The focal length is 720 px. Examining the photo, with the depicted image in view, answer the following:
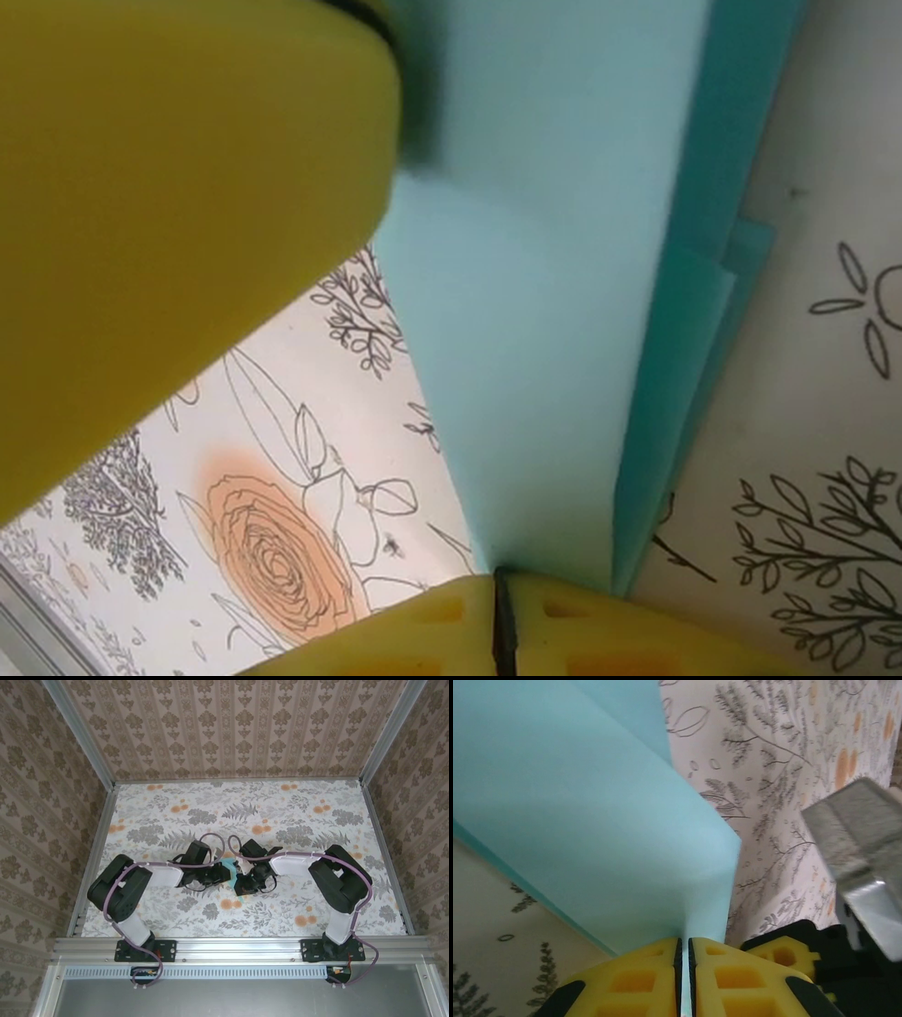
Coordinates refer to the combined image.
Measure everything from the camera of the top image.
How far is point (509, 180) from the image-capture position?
61 millimetres

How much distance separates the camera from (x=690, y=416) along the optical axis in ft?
0.217

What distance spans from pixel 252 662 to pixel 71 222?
14.0cm

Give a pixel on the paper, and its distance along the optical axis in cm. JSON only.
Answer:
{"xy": [546, 167], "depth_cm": 5.9}

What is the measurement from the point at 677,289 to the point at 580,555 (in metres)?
0.036

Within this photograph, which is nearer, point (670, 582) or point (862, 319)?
point (862, 319)

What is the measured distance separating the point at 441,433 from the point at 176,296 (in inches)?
1.91

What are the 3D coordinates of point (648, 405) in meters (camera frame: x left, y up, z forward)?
(-0.019, -0.006, 0.067)

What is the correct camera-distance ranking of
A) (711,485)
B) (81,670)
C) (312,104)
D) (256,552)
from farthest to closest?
(81,670), (256,552), (711,485), (312,104)

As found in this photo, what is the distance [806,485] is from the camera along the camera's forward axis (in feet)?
0.206

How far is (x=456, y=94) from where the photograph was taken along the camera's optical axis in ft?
0.197

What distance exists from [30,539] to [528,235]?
0.680 feet

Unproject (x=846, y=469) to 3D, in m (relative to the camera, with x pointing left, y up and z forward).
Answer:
(-0.034, -0.011, 0.060)

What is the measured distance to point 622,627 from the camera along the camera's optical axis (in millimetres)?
73

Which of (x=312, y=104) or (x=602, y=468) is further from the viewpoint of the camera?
(x=602, y=468)

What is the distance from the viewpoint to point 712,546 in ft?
0.234

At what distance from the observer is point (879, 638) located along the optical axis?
6.4 centimetres

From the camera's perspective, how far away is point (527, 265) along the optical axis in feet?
0.212
